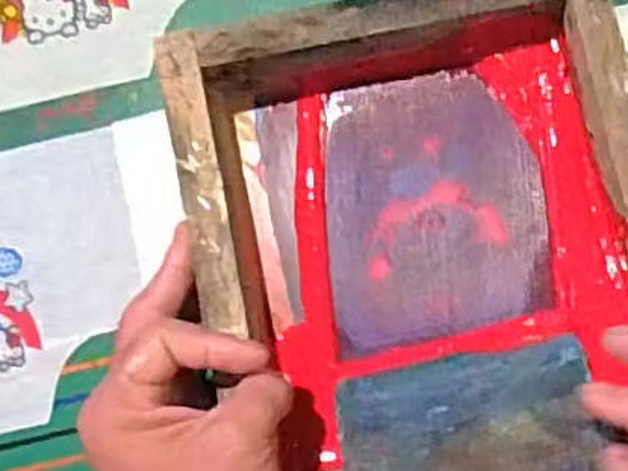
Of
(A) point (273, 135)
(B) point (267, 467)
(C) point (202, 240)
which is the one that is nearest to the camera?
(B) point (267, 467)

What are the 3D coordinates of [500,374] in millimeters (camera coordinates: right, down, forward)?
(92, 69, 415)

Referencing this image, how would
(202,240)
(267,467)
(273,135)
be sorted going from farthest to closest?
1. (273,135)
2. (202,240)
3. (267,467)

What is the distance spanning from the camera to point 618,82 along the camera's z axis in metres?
0.413

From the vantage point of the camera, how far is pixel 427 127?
1.555 ft

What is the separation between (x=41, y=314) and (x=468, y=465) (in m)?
0.251

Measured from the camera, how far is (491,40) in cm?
44.7

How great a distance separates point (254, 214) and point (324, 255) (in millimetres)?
44

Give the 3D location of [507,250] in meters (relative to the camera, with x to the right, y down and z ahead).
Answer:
(0.105, 0.008, 0.456)

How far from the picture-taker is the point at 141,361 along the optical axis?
0.393 meters

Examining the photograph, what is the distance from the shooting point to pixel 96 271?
49.1 centimetres

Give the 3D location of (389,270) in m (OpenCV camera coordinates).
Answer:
(0.041, 0.019, 0.465)

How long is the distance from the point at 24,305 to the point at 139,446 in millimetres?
146

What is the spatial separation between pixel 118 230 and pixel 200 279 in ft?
0.274

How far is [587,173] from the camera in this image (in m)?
0.448

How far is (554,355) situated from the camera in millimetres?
412

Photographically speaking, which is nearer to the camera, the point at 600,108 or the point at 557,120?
the point at 600,108

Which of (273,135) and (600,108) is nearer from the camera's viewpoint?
(600,108)

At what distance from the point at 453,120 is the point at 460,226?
60mm

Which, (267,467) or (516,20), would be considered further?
(516,20)

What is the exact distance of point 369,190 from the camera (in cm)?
47.2

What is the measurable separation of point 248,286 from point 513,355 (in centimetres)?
14.6

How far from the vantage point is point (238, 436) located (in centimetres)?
38.4
